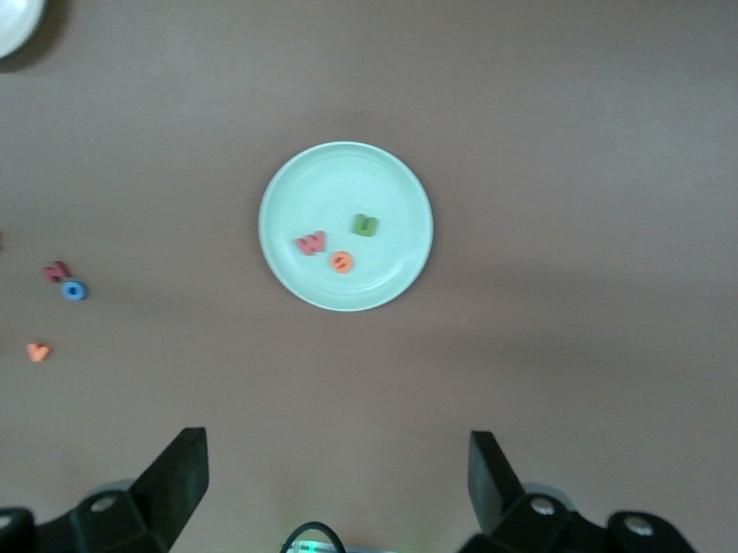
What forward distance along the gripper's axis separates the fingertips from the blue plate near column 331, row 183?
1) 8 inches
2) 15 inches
2)
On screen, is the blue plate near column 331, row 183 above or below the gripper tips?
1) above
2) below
1)
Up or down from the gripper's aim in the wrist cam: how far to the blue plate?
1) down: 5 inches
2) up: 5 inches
2)
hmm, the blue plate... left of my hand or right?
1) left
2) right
1)
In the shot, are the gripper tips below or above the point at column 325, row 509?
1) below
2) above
2)
